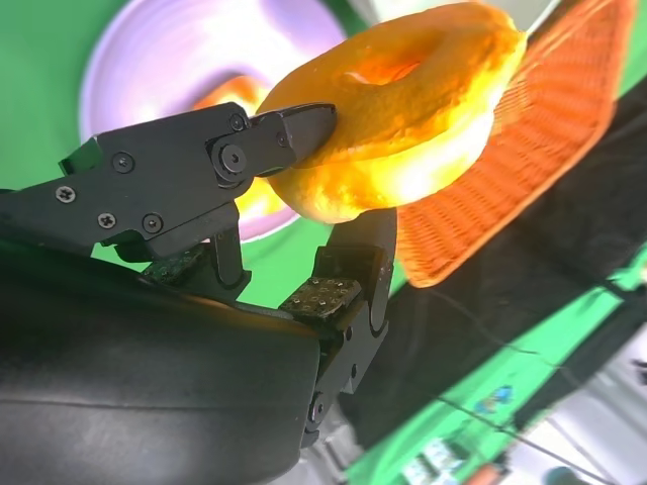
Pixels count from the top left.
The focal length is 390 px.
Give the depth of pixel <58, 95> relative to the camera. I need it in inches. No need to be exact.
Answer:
Roughly 9 inches from the viewpoint.
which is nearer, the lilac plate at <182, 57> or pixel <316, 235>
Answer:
Pretty sure it's the lilac plate at <182, 57>.
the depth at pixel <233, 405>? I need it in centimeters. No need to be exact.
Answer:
It's 8 centimeters away.
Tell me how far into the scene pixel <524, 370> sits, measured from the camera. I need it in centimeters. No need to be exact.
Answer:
About 82 centimeters from the camera.
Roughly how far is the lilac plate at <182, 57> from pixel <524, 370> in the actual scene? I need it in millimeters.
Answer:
Estimated: 863 millimeters.
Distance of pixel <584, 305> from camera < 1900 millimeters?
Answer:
Yes.
